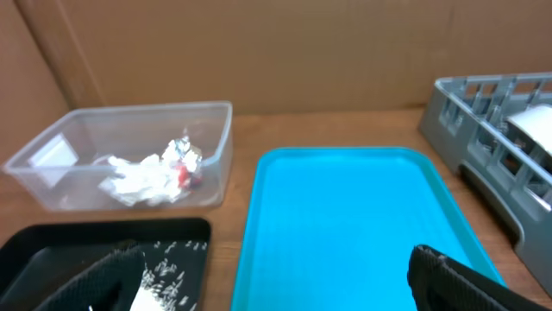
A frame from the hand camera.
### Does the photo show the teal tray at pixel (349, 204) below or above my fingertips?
above

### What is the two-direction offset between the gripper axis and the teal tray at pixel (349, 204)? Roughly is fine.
4 in right, then 7 in down

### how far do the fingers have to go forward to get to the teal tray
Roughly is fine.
approximately 11 in

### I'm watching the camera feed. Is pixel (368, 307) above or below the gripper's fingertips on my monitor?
below

